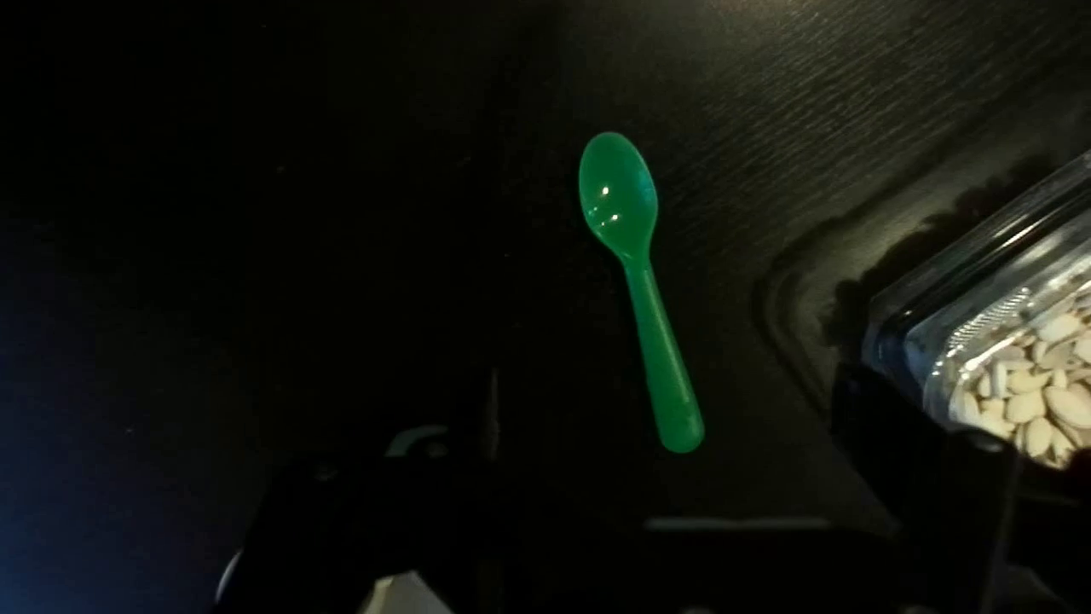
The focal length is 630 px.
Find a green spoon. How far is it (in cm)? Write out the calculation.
Pixel: (653, 316)
Edge pixels: (602, 133), (682, 453)
Span in pixels = sqrt((682 - 602)**2 + (453 - 133)**2) = 330 px
Real span ~ 15.8 cm
Depth = focal length * real span / span in pixels = 630 * 15.8 / 330 = 30.2 cm
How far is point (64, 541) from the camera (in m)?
0.334
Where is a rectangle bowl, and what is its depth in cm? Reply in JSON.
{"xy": [898, 340], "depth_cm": 27.8}
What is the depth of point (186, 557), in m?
0.336
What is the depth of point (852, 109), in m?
0.273
